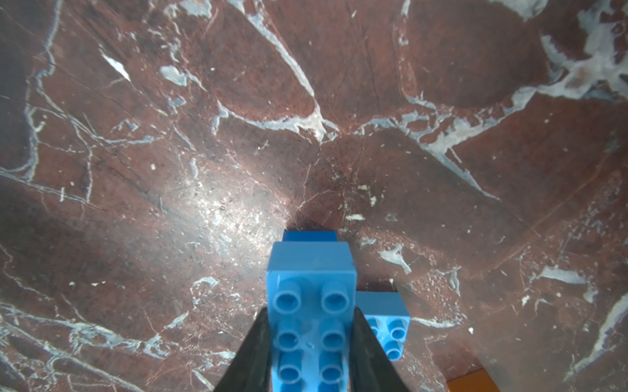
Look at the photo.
Prompt: Should the arm shift up or down, in the image from its camera, to be aimed at the long blue brick at (311, 299)?
Response: I'd say up.

